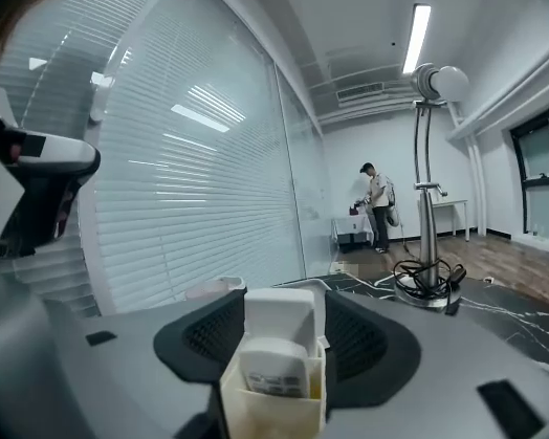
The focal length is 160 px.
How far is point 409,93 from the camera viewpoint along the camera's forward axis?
75.55 inches

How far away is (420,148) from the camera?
90.43 inches

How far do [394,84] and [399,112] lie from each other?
626 mm

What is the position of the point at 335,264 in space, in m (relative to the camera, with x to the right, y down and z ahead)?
(0.888, 0.664, 2.177)

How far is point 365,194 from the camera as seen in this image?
2.996 metres

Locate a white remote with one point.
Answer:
(280, 319)

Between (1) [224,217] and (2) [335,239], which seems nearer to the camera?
(1) [224,217]

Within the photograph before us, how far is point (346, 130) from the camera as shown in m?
3.016

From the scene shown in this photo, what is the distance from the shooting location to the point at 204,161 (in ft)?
1.643

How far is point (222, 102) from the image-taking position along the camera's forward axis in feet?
1.885

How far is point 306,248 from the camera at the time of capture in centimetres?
125.9

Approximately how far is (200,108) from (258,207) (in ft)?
1.582

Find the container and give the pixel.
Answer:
(270, 432)

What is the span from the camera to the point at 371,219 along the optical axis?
9.149 ft

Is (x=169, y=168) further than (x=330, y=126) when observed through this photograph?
No

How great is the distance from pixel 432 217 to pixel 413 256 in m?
2.603

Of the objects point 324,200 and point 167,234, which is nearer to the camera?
point 167,234

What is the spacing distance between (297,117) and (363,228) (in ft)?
6.956

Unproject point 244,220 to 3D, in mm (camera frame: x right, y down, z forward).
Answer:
(-125, 5, 661)
